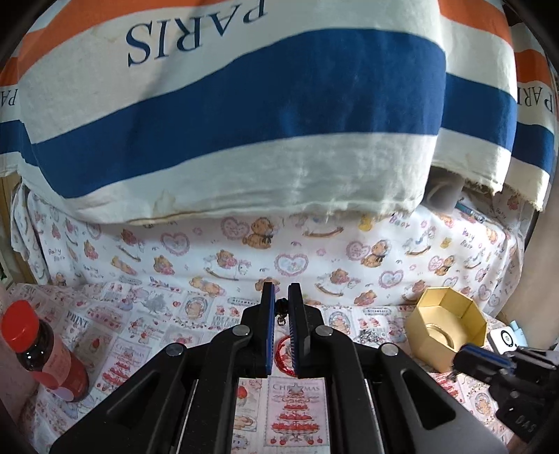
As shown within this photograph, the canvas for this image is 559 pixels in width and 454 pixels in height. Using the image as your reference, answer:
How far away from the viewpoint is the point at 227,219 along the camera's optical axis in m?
0.20

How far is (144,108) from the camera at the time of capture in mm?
120

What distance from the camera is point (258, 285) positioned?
246mm

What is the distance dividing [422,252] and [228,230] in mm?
232

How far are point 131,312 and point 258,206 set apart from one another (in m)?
0.21

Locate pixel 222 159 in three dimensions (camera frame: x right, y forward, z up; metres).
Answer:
(-0.032, 0.117, 0.043)

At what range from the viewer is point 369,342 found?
0.21 meters

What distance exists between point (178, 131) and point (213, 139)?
3.6cm

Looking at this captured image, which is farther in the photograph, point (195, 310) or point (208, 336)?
point (195, 310)

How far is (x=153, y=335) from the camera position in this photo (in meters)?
0.18

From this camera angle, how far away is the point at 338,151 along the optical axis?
3.96 inches

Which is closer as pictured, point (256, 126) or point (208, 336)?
point (256, 126)

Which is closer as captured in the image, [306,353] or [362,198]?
[306,353]

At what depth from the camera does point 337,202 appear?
4.53 inches

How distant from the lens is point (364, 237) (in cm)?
21.2

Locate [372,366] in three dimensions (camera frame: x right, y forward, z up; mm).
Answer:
(35, 63, -50)

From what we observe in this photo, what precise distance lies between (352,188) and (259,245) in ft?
0.43

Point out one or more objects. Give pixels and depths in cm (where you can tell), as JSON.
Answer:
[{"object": "small dark trinket", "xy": [280, 309], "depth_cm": 11.8}, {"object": "cloth-covered counter", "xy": [147, 328], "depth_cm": 18.7}, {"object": "red cord bracelet", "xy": [284, 353]}, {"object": "gold octagonal box", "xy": [449, 327], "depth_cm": 21.3}, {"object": "red-capped bottle", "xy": [42, 356]}]
